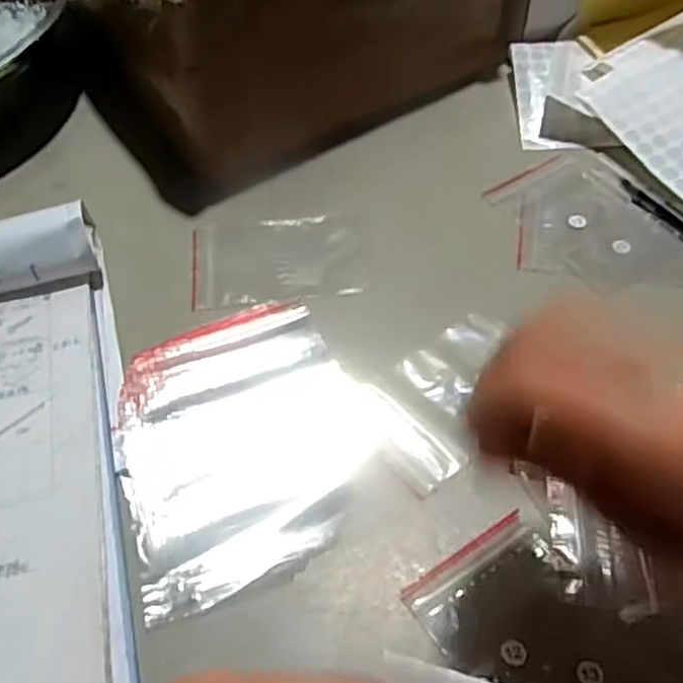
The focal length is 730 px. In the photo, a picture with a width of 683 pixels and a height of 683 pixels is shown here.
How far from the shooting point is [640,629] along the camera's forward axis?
0.996 feet

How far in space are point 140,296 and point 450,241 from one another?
0.622 feet

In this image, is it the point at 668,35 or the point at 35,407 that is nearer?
the point at 35,407

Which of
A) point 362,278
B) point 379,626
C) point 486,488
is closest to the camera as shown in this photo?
point 379,626

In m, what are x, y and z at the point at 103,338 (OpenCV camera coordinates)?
(-0.136, 0.000, 0.401)

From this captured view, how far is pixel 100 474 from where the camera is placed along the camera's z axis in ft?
1.137

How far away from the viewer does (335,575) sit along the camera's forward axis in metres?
0.322

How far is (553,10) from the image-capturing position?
534 millimetres

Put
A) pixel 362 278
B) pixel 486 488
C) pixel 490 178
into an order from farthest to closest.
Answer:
pixel 490 178, pixel 362 278, pixel 486 488

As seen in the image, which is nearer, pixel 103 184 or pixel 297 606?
pixel 297 606

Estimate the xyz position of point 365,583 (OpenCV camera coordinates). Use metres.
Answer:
(0.009, 0.107, 0.319)

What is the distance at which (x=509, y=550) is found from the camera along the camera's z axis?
1.056 ft

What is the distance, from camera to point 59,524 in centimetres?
33.1

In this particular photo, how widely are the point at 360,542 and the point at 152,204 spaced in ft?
0.874

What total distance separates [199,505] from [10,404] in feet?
0.393

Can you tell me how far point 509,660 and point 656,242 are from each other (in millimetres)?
259

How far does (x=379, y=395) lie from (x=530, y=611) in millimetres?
123

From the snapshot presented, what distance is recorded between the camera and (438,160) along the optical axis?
0.494 metres

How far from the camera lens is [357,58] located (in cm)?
49.5

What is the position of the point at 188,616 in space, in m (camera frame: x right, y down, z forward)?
(-0.068, 0.120, 0.309)

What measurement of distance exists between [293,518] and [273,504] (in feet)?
0.039

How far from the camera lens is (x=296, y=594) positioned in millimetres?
317

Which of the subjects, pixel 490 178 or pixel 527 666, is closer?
pixel 527 666
